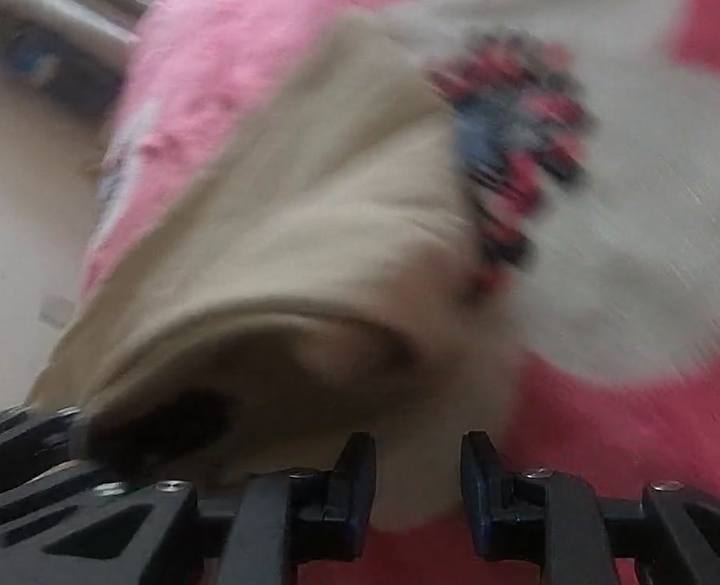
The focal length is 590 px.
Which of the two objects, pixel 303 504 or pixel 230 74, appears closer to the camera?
pixel 303 504

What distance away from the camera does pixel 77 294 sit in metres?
1.387

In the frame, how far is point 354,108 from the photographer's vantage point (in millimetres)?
244

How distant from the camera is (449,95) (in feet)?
0.778

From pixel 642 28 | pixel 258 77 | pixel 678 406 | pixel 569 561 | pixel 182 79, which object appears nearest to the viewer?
pixel 569 561

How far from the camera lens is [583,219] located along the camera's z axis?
0.166 meters

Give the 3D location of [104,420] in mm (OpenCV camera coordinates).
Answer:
(-79, 39, 168)

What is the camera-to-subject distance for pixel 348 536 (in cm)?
8.6

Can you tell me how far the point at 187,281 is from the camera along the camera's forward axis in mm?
288

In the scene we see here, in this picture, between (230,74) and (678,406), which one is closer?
(678,406)

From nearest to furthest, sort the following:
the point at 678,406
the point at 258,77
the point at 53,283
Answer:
the point at 678,406, the point at 258,77, the point at 53,283

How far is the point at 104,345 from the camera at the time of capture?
1.131 feet

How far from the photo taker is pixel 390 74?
0.243 metres

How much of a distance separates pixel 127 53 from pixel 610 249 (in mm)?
1706

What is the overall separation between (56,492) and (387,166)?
0.150m

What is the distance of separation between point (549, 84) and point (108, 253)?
1.426 ft

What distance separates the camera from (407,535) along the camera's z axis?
166 mm

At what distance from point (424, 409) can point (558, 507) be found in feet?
0.320

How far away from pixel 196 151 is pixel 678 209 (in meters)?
0.362

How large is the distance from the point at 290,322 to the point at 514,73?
14.2cm

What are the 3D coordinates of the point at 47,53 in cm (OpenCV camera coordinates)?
(-91.9, -68.6, 145.0)

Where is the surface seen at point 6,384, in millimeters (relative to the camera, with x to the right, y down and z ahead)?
(-770, 192, 1113)
